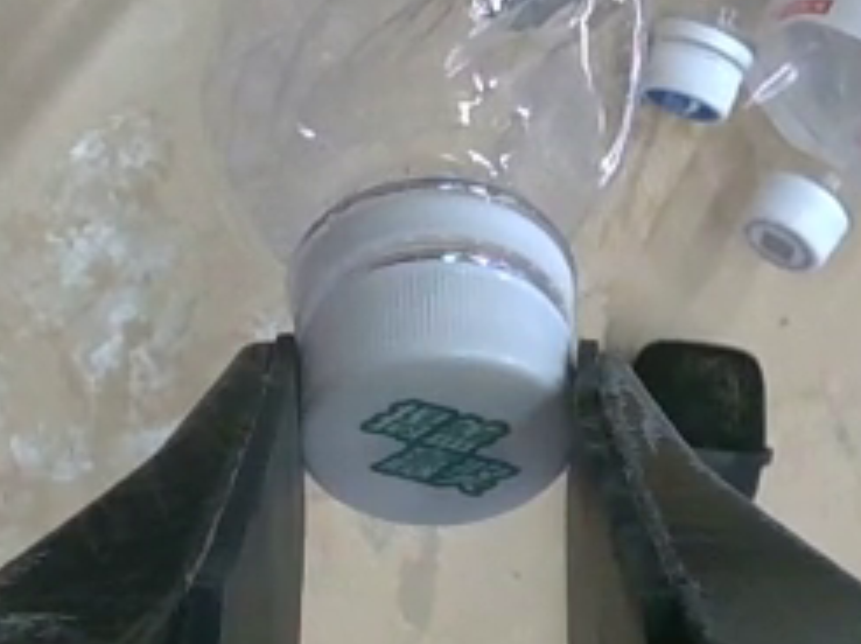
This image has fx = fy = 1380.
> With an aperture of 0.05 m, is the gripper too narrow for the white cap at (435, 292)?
no
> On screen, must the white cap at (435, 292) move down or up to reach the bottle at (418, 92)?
up
